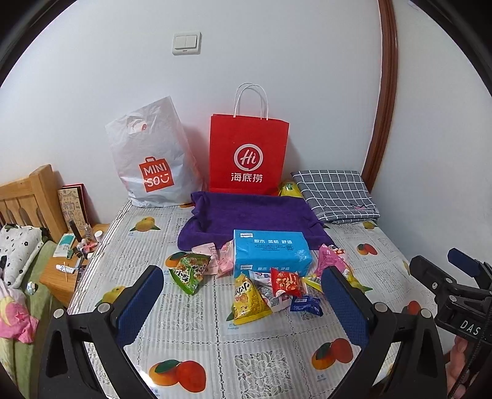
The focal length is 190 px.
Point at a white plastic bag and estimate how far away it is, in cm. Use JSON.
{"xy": [154, 160], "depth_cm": 45.7}
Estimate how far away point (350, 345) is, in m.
0.228
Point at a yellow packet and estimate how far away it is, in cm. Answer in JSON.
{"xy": [250, 306], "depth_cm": 27.0}
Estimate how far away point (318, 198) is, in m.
0.594
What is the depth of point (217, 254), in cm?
40.5
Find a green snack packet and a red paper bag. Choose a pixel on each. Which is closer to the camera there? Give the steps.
Green snack packet: at (188, 272), depth ≈ 32.0 cm
Red paper bag: at (246, 146), depth ≈ 51.3 cm
Compare the depths: 32.0 < 51.3
Answer: green snack packet
